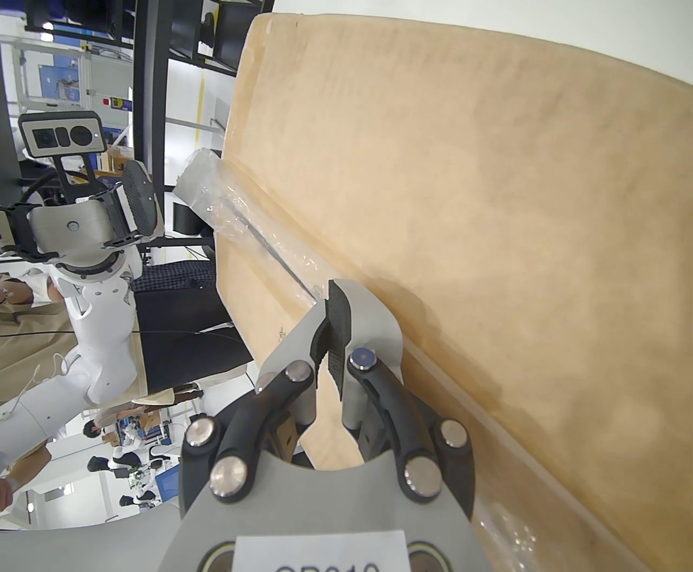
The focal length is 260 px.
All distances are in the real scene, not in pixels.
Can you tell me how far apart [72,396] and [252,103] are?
554 millimetres

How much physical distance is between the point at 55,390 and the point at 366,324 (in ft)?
1.96

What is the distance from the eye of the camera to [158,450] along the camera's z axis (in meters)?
2.73

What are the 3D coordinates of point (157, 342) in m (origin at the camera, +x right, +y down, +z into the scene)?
(-0.504, 0.150, 0.716)

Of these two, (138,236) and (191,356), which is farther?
(191,356)

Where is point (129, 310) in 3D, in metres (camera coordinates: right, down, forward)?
(-0.303, 0.032, 0.370)

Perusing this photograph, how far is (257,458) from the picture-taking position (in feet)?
0.20

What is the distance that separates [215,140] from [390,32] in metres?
2.09

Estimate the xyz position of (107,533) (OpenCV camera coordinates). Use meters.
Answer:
(-0.356, 0.373, 0.364)

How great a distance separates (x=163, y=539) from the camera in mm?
388

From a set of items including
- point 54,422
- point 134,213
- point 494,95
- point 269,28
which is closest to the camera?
point 494,95

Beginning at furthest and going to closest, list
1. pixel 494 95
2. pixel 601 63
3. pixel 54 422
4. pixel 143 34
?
pixel 143 34
pixel 54 422
pixel 494 95
pixel 601 63

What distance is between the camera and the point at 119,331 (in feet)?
1.25

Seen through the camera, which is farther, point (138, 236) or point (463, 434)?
point (138, 236)

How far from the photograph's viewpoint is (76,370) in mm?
414

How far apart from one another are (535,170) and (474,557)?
9.2cm

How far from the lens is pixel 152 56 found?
44.6cm

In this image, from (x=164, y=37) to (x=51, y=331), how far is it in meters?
0.71

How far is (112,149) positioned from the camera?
1426mm

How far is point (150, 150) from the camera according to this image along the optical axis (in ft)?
1.76

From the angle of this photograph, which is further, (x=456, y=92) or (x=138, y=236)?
(x=138, y=236)

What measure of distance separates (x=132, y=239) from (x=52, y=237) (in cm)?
6.0

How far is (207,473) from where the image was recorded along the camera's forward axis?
0.06 meters
